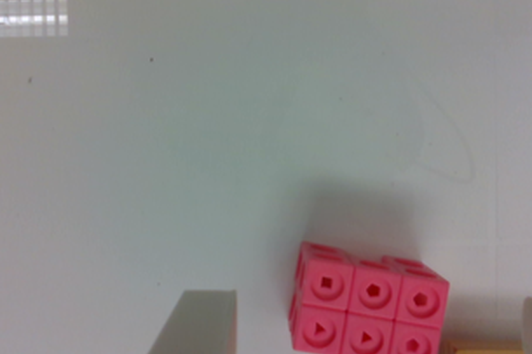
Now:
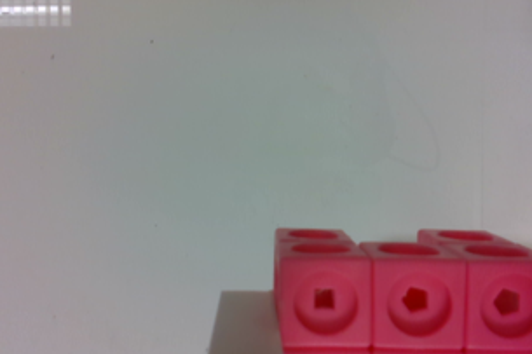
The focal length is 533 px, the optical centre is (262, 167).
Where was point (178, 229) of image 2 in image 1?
[188, 289]
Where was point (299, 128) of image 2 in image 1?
[334, 162]
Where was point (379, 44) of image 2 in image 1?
[431, 57]
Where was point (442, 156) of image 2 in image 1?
[512, 193]
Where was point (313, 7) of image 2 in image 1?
[348, 14]
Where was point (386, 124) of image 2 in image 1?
[442, 155]
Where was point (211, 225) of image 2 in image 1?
[228, 284]
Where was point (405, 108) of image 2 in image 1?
[465, 136]
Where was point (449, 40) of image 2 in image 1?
[517, 51]
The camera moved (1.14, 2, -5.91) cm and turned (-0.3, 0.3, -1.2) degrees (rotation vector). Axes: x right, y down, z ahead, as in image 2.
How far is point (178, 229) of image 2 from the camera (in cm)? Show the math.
In image 1: (188, 289)
Lens distortion: small
Corrected for the turn = (188, 289) rotated by (0.3, -0.3, 1.2) degrees = (183, 285)
Shift in y = 285 − 229 = 56 px
Pixels from centre = 285 − 167 = 118 px
Depth = (focal length × move down − pixels from centre × move ahead) / shift = (533 × 2 − 118 × (-5.91)) / 56 = (1066 − (-697.38)) / 56 = 1763.38 / 56 = 31.5 cm
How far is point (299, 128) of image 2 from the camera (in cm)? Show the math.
In image 1: (334, 162)
Lens distortion: small
Corrected for the turn = (334, 162) rotated by (0.3, -0.3, 1.2) degrees = (331, 161)
Shift in y = 161 − 128 = 33 px
Pixels from centre = 161 − 167 = -6 px
Depth = (focal length × move down − pixels from centre × move ahead) / shift = (533 × 2 − (-6) × (-5.91)) / 33 = (1066 − 35.46) / 33 = 1030.54 / 33 = 31.2 cm
